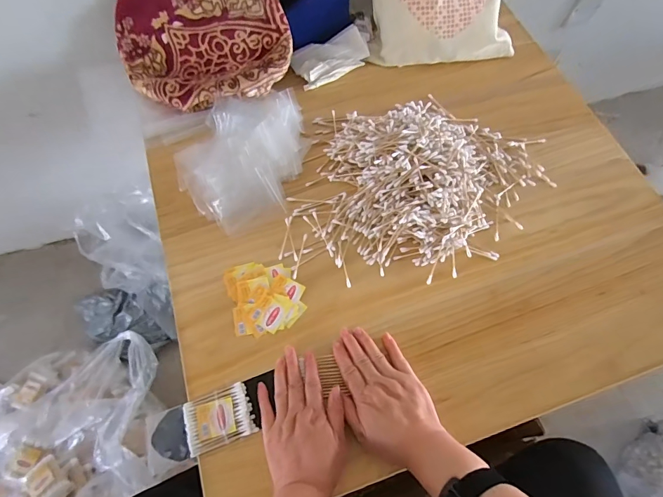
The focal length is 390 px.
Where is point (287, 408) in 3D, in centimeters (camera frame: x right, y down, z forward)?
(-5.2, 19.0, 46.2)

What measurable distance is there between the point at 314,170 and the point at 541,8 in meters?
0.851

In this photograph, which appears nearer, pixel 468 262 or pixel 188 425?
pixel 188 425

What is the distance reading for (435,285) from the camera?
0.559 meters

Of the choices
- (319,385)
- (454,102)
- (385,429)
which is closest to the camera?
(385,429)

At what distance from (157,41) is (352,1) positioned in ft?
1.174

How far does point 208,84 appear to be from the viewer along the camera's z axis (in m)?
0.626

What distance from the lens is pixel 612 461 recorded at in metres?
0.925

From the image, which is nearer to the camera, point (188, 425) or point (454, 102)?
point (188, 425)

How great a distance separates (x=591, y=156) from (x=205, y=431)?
713 millimetres

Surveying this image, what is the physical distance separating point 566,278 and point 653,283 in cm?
12.6

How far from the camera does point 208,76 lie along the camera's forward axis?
64.4 centimetres

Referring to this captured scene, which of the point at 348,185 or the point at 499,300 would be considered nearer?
the point at 499,300

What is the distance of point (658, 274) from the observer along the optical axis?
22.59 inches

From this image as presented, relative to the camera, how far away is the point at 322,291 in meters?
0.550

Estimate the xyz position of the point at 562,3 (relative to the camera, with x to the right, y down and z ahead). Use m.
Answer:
(0.581, -0.616, 0.980)

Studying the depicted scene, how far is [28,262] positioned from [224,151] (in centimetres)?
86.4

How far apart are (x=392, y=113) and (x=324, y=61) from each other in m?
0.176

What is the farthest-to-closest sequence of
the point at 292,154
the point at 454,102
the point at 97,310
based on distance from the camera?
the point at 97,310 → the point at 454,102 → the point at 292,154

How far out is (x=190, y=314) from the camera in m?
0.529

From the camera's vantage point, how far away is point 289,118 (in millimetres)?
650

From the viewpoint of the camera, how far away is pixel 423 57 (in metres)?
0.709

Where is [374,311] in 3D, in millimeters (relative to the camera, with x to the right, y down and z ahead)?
(60, 87, 542)
